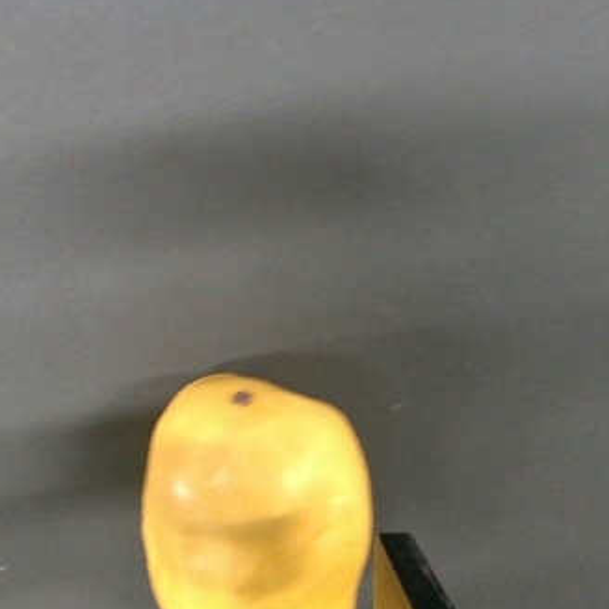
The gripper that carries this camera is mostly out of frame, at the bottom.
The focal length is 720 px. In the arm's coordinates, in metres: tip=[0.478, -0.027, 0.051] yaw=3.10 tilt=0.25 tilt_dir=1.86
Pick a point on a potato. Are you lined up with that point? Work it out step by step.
Potato: pixel (255, 522)
Spot straight below the gripper: (167, 561)
Offset right in the picture ≈ 0.020 m
Offset up in the picture ≈ 0.015 m
Picture right, in the arm's axes = (cos(yaw), sin(yaw)) = (cos(3.10), sin(3.10)) = (-0.999, 0.042)
Picture up, in the arm's axes = (-sin(yaw), cos(yaw)) = (-0.042, -0.999)
Move = offset right × picture right + offset up × picture up = 0.020 × (-0.999, 0.042) + 0.015 × (-0.042, -0.999) = (-0.021, -0.014) m
New position = tip + move = (0.478, -0.027) + (-0.021, -0.014) = (0.457, -0.041) m
Distance to move = √((-0.021)² + (-0.014)²) = 0.025 m
Lined up (within 0.02 m)? 0.025 ≥ 0.02, so no
